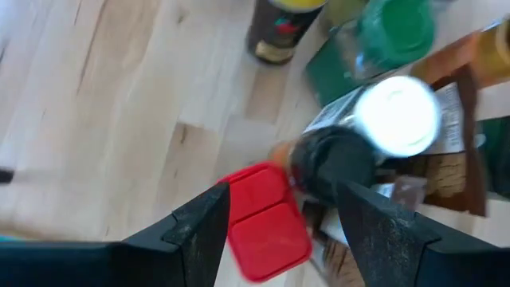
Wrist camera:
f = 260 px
Quick check: width of the white-lidded jar located at (397, 110)? Round it.
=> around 0.05 m
